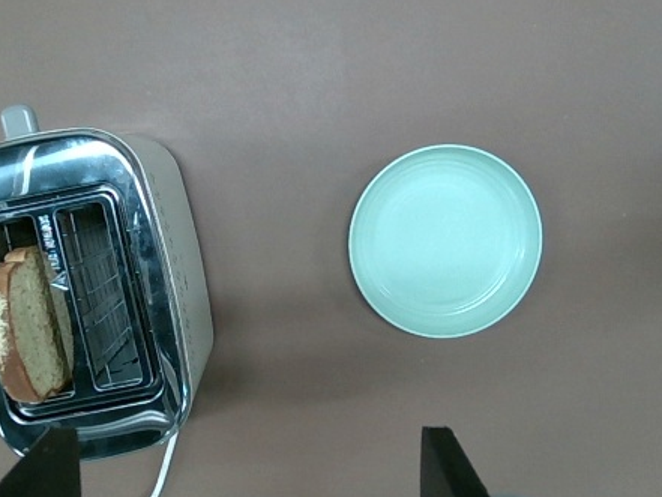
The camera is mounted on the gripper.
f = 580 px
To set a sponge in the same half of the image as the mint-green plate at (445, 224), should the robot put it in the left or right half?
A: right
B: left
A: right
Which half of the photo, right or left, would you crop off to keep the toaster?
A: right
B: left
A: right
